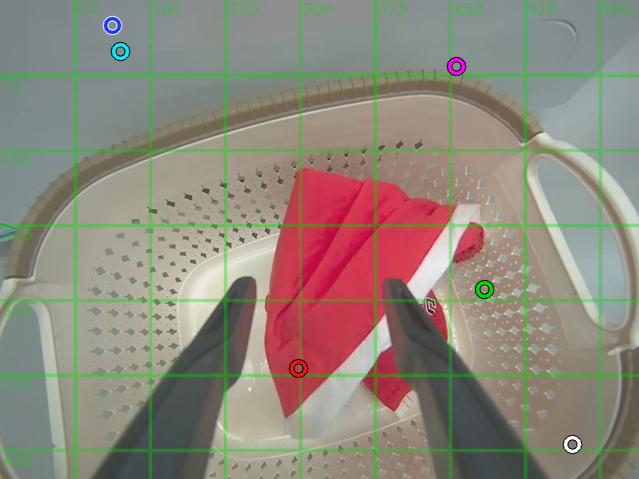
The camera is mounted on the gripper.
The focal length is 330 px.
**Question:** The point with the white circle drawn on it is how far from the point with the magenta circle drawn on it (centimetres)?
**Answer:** 20.7 centimeters

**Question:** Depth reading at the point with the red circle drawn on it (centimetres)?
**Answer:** 15.6 centimeters

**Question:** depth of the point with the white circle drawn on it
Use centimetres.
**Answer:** 13.2 centimeters

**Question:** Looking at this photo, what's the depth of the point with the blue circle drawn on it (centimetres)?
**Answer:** 11.9 centimeters

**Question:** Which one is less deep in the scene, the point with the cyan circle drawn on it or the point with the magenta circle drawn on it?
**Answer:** the point with the cyan circle drawn on it

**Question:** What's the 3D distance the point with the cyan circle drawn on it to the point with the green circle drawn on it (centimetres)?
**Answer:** 22.5 centimeters

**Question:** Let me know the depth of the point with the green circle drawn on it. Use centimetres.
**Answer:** 19.9 centimeters

